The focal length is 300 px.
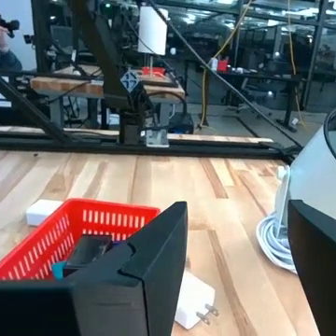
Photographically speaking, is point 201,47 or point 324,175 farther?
point 201,47

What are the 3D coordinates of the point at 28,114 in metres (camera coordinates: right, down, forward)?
(-0.278, -0.109, 0.663)

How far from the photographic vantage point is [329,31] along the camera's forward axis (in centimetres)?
398.9

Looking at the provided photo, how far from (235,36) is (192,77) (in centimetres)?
80.5

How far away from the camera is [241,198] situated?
0.531 metres

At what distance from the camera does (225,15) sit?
3.982 m

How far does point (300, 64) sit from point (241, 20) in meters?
1.047

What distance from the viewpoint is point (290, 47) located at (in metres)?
3.998

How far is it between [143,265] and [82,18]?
1.760 feet

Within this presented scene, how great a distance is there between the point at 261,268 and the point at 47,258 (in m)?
0.240

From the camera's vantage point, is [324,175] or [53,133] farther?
[53,133]

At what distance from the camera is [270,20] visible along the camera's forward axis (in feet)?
13.057

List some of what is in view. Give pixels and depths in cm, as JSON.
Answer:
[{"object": "white plug adapter", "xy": [193, 303], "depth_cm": 28.0}]

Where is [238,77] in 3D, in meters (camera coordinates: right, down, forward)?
(0.934, -1.205, 3.924)

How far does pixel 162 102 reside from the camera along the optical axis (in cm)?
165.5

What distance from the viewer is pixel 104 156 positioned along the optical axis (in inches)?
27.33

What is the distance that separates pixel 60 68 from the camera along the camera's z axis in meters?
1.949

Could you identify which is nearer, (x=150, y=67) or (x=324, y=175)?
(x=324, y=175)
